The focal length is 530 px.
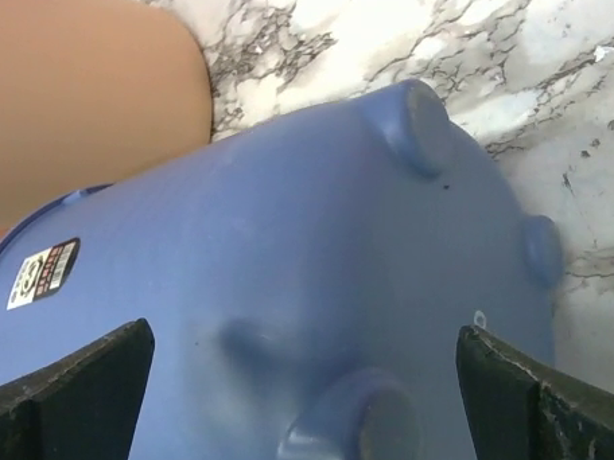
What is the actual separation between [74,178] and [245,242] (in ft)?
1.059

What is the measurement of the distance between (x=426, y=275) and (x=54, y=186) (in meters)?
0.356

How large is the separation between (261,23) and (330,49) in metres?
0.088

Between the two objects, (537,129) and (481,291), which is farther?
(537,129)

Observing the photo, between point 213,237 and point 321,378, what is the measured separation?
0.193 feet

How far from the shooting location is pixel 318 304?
15.5cm

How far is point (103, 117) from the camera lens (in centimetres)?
43.3

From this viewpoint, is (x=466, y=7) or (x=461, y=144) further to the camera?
(x=466, y=7)

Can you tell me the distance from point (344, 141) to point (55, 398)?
12.0 cm

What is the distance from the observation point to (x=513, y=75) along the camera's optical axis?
0.304 meters

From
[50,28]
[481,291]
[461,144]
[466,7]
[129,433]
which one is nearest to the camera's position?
[129,433]

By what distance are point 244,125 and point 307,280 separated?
352 millimetres

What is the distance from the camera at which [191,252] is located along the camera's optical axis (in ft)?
0.579

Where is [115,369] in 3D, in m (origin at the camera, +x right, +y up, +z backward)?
(-0.045, -0.033, -0.123)

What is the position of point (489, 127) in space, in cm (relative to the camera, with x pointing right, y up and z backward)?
(10.9, 6.1, -31.7)

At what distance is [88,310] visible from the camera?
215 millimetres

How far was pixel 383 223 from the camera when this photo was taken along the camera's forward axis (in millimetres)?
173

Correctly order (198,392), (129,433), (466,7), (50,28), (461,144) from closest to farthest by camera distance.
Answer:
(129,433) → (198,392) → (461,144) → (466,7) → (50,28)

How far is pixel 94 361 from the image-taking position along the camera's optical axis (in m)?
0.114

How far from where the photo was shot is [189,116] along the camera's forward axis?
495 millimetres

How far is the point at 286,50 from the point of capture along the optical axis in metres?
0.441

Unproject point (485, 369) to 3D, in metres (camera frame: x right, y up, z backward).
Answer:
(0.041, -0.032, -0.118)

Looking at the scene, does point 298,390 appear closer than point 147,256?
Yes
